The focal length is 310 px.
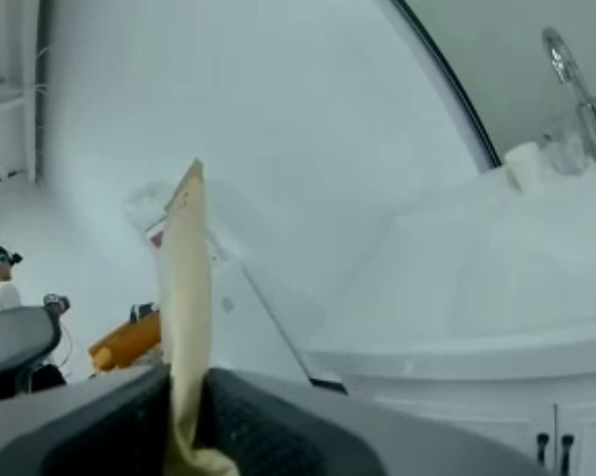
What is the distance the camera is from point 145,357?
153.1 cm

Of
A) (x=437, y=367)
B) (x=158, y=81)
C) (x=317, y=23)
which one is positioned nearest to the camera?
(x=437, y=367)

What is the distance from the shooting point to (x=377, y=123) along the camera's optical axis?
0.76 m

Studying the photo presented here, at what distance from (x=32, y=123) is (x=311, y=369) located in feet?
9.14

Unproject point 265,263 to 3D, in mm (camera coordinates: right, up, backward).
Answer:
(-128, -107, -1287)

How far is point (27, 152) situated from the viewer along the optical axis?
221.7 centimetres

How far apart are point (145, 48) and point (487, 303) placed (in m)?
1.31

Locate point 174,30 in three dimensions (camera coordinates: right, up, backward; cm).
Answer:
(-39.1, 72.8, -89.1)

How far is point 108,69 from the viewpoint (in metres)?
1.18

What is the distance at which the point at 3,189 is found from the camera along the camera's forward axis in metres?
2.48

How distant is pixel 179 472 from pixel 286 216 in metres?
1.01

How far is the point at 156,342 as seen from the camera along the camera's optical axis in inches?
62.99

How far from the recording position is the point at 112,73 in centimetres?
118.2

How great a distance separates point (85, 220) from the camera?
2495 millimetres

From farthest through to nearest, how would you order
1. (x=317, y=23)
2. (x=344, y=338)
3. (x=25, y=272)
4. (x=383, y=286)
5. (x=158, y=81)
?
(x=25, y=272) > (x=158, y=81) > (x=317, y=23) > (x=383, y=286) > (x=344, y=338)

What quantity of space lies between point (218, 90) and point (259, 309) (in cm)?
90.8

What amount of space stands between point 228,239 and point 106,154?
1025 mm

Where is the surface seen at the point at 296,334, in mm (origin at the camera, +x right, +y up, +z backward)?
(5, -434, -1416)

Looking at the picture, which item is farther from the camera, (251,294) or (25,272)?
(25,272)

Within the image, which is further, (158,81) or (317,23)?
(158,81)

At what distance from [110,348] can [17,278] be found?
2.24 meters

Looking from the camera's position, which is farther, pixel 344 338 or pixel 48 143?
pixel 48 143

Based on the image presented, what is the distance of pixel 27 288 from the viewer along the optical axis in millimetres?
2565
